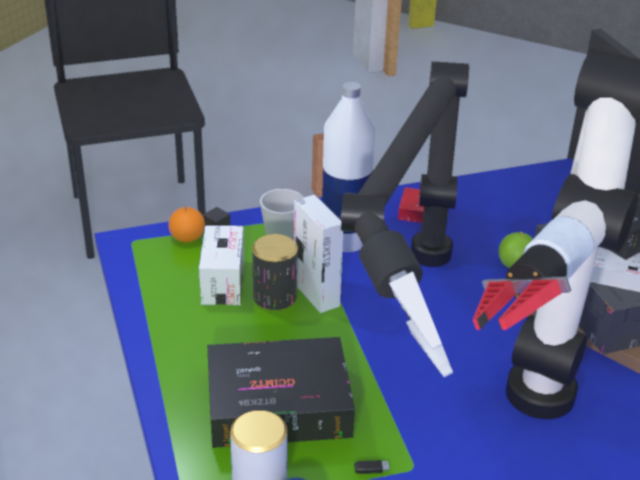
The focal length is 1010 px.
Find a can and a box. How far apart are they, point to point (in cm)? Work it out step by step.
Can: pixel (274, 272), depth ≈ 164.2 cm
Box: pixel (222, 265), depth ≈ 166.5 cm
Offset across the image ≈ 8.7 cm
Depth offset = 166.5 − 164.2 = 2.3 cm
Distance = √(offset across the image² + depth offset²) = √(8.7² + 2.3²) = 9.0 cm
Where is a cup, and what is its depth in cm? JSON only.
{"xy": [279, 211], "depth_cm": 186.2}
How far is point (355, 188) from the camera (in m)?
1.76
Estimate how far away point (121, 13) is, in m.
3.33
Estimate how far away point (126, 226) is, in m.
3.52
